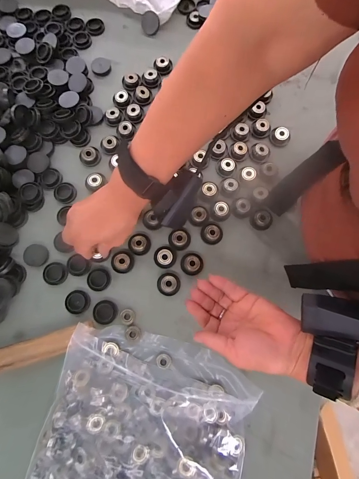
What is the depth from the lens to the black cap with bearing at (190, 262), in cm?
35.9
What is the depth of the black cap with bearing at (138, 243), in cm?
36.6
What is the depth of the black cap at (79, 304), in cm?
35.0
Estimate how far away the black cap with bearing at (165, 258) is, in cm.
36.2
